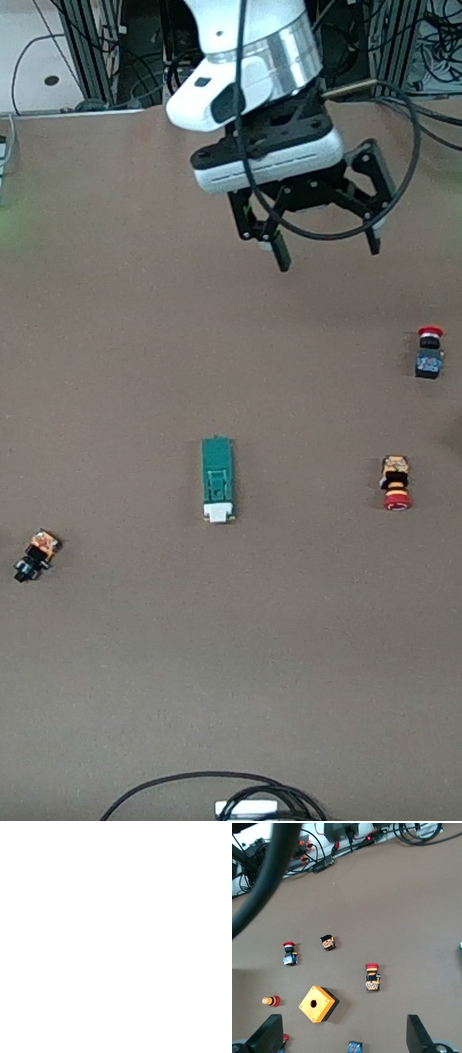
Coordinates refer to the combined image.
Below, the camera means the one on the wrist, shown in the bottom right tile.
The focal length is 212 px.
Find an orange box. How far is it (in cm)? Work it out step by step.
Pixel: (318, 1005)
Edges: (309, 1018), (327, 991)
Apparent size = √((327 - 309)² + (1018 - 991)²) = 32 px
True size ≈ 8.8 cm
Distance = focal length · true size / apparent size = 212 · 8.8 / 32 = 58.3 cm
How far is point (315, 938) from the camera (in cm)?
72.9
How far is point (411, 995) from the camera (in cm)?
56.2
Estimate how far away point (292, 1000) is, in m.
0.703
